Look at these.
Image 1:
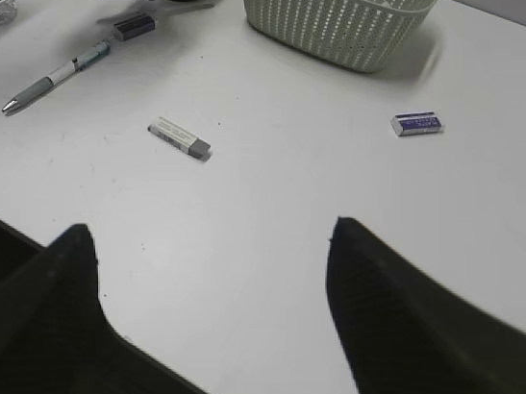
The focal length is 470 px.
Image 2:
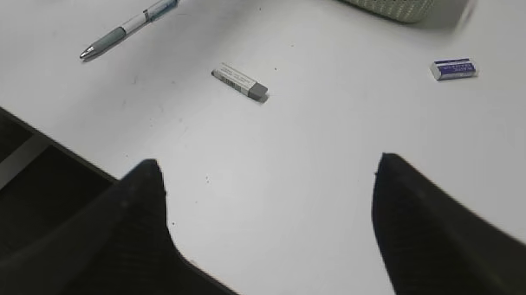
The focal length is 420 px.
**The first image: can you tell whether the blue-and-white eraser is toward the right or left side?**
Right.

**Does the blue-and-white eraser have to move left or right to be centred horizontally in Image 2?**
Left.

